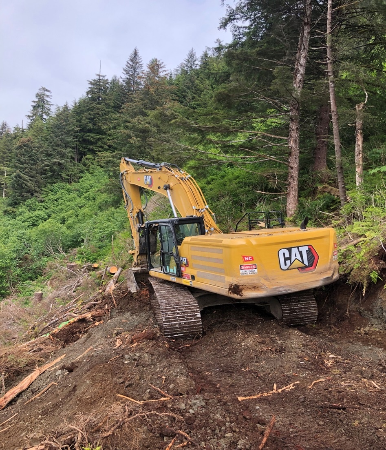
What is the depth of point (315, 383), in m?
3.33
